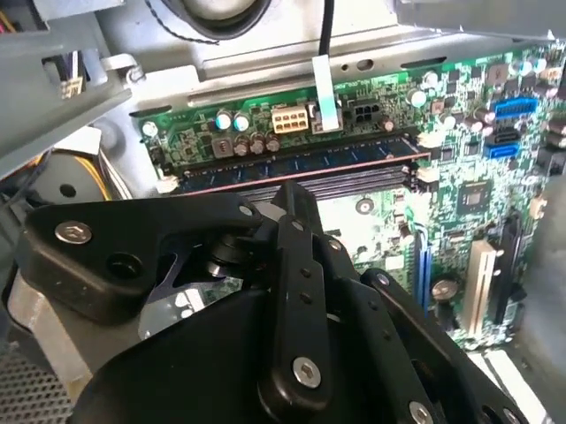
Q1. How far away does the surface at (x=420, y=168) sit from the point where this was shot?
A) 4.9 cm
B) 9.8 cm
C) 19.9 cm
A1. C

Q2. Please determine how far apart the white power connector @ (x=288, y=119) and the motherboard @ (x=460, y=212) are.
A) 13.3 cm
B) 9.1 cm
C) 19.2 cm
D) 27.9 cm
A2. A

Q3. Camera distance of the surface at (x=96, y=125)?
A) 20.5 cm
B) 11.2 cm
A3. A

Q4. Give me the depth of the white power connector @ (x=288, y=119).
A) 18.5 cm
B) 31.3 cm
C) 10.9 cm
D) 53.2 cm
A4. A

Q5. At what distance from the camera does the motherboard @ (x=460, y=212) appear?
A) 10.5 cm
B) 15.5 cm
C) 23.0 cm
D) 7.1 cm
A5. C

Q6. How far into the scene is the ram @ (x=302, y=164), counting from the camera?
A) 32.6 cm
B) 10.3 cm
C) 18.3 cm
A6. C

